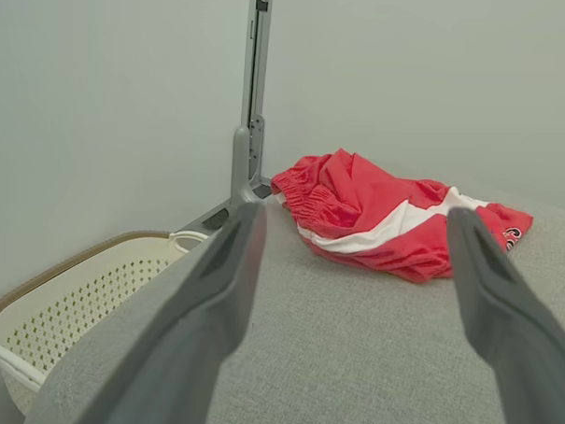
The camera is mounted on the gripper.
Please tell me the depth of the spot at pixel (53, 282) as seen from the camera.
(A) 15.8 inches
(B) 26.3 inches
B

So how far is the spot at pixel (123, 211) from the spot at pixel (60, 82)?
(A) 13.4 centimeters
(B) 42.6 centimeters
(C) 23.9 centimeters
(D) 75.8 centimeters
C

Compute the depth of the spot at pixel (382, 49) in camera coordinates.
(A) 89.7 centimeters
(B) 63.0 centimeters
A

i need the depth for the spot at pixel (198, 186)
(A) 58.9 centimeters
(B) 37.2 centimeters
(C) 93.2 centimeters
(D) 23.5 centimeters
C

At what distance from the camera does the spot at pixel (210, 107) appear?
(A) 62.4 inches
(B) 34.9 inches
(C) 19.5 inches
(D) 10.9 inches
B

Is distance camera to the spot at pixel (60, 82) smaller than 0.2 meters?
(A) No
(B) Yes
A

